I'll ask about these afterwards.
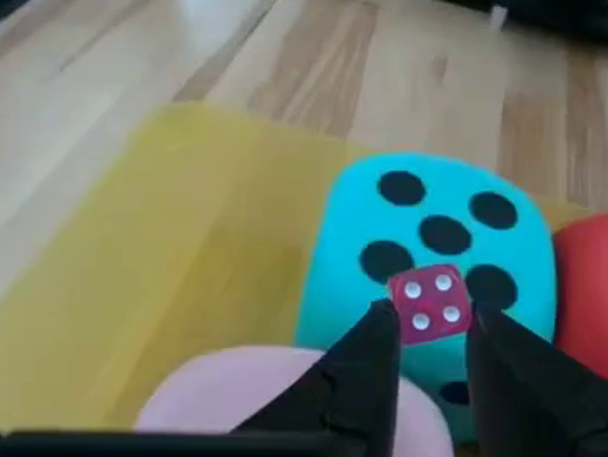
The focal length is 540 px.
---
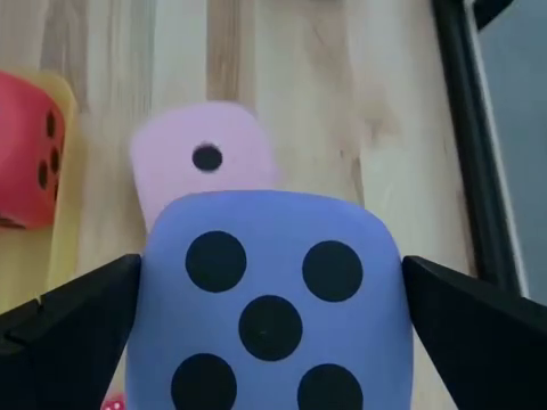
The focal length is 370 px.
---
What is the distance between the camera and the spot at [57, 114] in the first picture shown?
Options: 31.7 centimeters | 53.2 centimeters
31.7 centimeters

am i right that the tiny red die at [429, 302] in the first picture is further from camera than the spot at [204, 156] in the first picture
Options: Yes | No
No

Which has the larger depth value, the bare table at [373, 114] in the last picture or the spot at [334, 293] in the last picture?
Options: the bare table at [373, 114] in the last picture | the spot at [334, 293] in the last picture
the bare table at [373, 114] in the last picture

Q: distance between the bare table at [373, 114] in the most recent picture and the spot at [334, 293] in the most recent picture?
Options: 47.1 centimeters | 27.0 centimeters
27.0 centimeters

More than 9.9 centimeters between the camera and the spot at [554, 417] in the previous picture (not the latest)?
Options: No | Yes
No

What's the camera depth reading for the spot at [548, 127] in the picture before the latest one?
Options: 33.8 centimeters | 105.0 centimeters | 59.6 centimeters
33.8 centimeters

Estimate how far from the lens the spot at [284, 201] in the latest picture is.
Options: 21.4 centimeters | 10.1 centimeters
10.1 centimeters

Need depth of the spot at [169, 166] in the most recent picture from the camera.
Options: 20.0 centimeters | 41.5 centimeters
20.0 centimeters

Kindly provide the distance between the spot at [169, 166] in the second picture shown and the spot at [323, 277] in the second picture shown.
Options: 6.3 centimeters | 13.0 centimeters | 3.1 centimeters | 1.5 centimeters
13.0 centimeters

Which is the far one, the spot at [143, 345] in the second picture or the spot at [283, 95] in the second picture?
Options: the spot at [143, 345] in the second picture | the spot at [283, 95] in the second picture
the spot at [283, 95] in the second picture

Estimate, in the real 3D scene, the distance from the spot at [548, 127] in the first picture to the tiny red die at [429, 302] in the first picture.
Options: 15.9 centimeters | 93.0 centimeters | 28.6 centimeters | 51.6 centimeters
28.6 centimeters

